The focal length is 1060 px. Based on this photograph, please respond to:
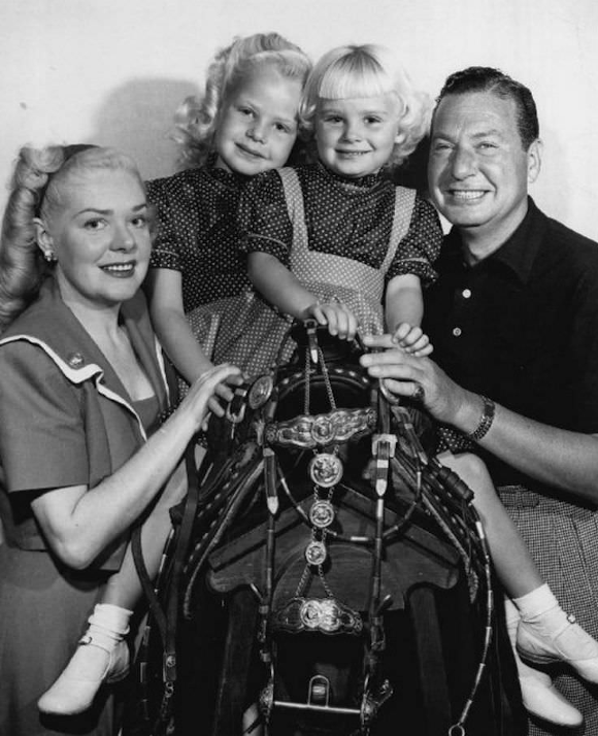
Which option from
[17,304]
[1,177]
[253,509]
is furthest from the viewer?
[1,177]

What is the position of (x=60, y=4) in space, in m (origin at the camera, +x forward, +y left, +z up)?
(2.74, 0.62, 0.94)

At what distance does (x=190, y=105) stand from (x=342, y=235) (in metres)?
0.57

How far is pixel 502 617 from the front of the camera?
2.05 m

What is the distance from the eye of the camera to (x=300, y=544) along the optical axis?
173 cm

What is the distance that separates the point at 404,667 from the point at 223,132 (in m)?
1.29

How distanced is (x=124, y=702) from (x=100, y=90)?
1.57 meters

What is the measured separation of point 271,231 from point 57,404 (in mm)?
630

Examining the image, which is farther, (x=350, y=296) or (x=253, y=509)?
(x=350, y=296)

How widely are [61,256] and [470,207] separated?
91 cm

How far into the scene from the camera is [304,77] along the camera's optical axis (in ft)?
8.07

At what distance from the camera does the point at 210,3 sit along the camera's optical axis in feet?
9.09

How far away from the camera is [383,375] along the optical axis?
74.2 inches

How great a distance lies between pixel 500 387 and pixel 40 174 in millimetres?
1082

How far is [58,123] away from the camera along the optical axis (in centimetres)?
277

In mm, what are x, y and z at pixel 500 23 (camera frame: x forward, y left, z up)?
(2781, -530, 908)

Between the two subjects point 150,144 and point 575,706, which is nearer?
point 575,706

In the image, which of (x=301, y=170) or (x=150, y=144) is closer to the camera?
(x=301, y=170)

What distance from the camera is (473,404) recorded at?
6.91ft

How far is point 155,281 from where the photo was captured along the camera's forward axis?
2.38 meters

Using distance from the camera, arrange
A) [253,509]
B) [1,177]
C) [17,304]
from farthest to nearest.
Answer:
[1,177] > [17,304] > [253,509]

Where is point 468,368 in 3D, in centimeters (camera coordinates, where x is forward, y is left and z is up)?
(238, -38, 0)

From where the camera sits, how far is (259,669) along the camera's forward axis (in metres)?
1.82
